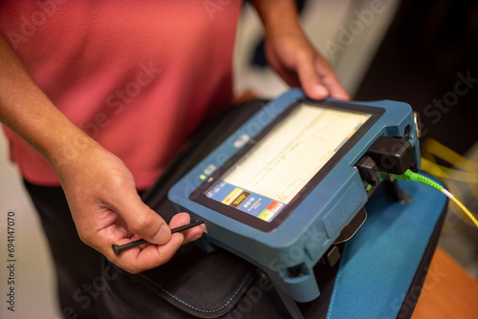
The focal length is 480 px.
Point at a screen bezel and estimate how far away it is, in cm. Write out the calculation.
Position in the image: (306, 188)
Opposite edges: (212, 209), (382, 108)
Size in the image = √((382 - 212)² + (209 - 108)²) = 198 px
Actual size ≈ 18.0 cm
Depth = focal length × actual size / size in the image = 480 × 18.0 / 198 = 43.6 cm
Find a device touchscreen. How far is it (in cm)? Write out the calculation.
Position in the image: (285, 160)
Opposite edges: (205, 202), (358, 111)
Size in the image = √((358 - 205)² + (202 - 111)²) = 178 px
Actual size ≈ 17.2 cm
Depth = focal length × actual size / size in the image = 480 × 17.2 / 178 = 46.4 cm
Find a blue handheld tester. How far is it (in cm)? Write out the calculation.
Position in the image: (291, 182)
Opposite edges: (206, 249), (400, 102)
Size in the image = √((400 - 206)² + (249 - 102)²) = 243 px
Actual size ≈ 22.2 cm
Depth = focal length × actual size / size in the image = 480 × 22.2 / 243 = 43.9 cm
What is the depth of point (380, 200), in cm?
51.5
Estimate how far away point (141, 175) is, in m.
0.57
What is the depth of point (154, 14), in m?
0.49
